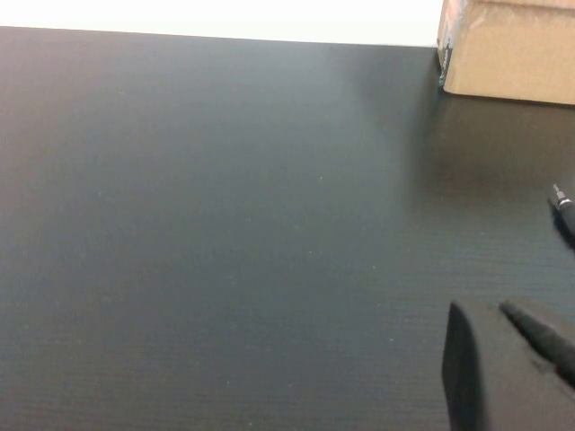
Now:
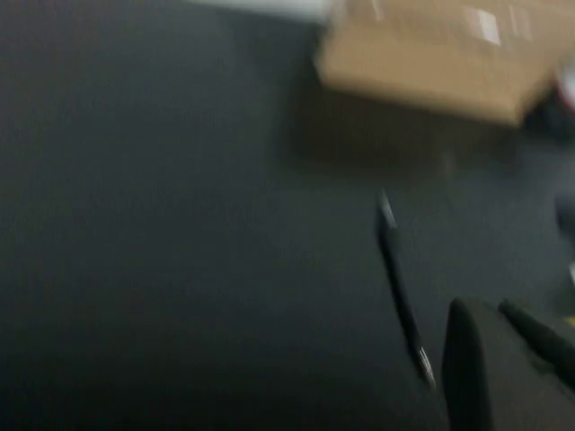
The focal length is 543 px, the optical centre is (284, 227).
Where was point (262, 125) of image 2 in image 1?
[398, 133]
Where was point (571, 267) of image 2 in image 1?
out of view
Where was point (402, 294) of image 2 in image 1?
out of view
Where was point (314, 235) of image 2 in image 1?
[475, 215]
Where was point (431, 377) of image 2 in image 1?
out of view
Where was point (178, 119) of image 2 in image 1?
[314, 134]
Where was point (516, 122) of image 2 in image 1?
out of view
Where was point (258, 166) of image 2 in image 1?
[400, 163]
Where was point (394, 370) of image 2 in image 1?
out of view
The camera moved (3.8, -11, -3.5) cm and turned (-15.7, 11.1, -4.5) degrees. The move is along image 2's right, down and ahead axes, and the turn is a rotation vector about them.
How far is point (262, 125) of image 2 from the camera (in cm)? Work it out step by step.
Match in image 1: (398, 133)
Lens distortion: small
Corrected for the turn = (398, 133) rotated by (15.7, -11.1, 4.5) degrees = (309, -22)
Parallax in y = -22 - 125 = -147 px
Pixels from centre = -22 - 227 = -249 px
Depth = (focal length * move down - pixels from centre * move ahead) / parallax = (543 * (-11) - (-249) * (-3.5)) / (-147) = (-5973 - 871.5) / (-147) = -6844.5 / (-147) = 46.6 cm
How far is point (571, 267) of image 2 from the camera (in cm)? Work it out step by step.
Match in image 1: out of view, so can't triangulate
Estimated depth ~ 44.5 cm
